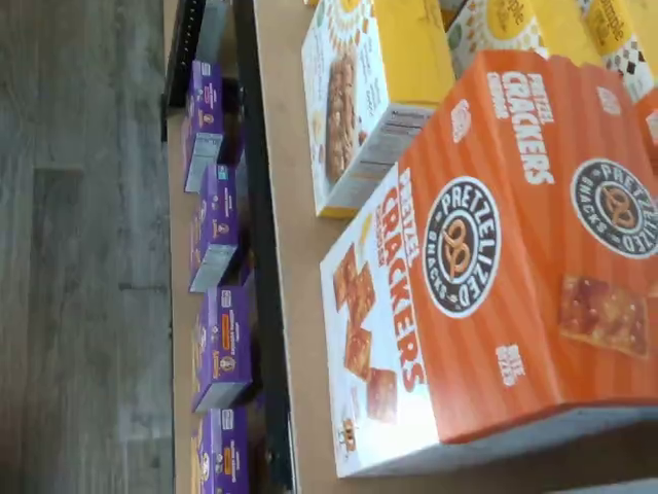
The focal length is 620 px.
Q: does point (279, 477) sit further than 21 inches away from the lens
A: no
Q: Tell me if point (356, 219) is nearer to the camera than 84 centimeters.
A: yes
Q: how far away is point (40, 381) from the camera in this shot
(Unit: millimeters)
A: roughly 1002 millimeters
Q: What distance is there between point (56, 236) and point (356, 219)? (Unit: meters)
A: roughly 0.906 meters
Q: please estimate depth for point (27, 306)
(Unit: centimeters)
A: roughly 104.4 centimeters
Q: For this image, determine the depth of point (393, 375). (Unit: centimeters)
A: roughly 29.9 centimeters
